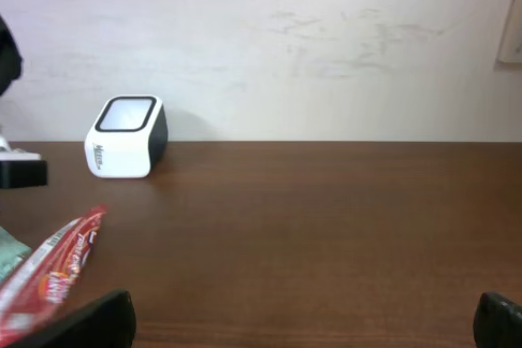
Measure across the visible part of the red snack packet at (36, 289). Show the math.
Physical span ≈ 5.1 cm
Edge pixels: (16, 269), (56, 309)
Span in the image = √((56 - 16)² + (309 - 269)²) = 57 px
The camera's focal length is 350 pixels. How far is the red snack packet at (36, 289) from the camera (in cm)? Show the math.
Distance from the camera = focal length · physical span / span in the image = 350 · 5.1 / 57 = 31.3 cm
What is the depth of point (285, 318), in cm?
29.4
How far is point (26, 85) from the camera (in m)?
0.581
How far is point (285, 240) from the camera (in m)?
0.385
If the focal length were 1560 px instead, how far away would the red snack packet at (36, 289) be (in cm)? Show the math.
Distance from the camera = focal length · physical span / span in the image = 1560 · 5.1 / 57 = 139.6 cm
